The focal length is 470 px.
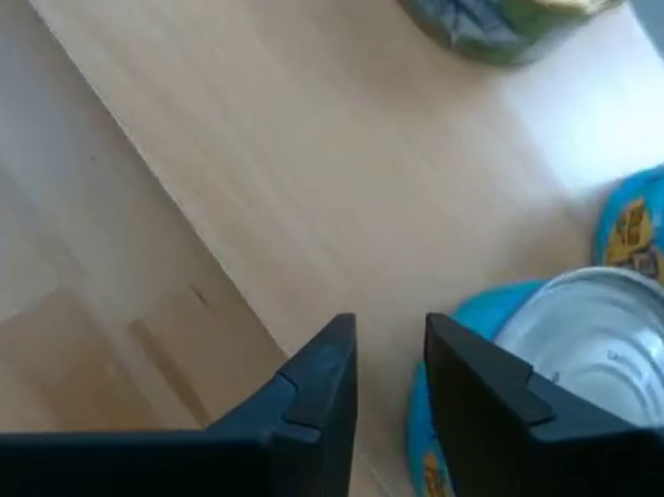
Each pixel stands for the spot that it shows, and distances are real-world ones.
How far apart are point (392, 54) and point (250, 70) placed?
0.152 ft

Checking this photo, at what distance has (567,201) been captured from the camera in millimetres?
161

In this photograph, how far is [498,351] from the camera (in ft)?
0.269

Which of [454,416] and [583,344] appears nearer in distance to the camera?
[454,416]

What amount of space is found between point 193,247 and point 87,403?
0.058 meters

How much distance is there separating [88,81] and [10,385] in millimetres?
91

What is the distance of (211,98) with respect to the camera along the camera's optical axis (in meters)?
0.128

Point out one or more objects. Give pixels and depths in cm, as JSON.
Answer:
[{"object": "blue silver-lidded tin", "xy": [592, 359], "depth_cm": 11.5}]

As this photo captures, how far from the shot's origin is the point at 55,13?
12.0cm

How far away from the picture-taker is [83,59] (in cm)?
12.0

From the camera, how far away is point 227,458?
3.5 cm

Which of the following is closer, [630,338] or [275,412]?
[275,412]

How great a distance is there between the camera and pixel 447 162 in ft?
0.487

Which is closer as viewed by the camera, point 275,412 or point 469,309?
point 275,412

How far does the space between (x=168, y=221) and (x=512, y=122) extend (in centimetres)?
12.3

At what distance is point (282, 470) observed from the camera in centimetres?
3.8

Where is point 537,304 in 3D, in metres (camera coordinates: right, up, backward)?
(0.050, -0.014, -0.112)

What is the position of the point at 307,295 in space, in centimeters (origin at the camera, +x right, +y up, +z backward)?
(-0.6, -1.3, -12.7)
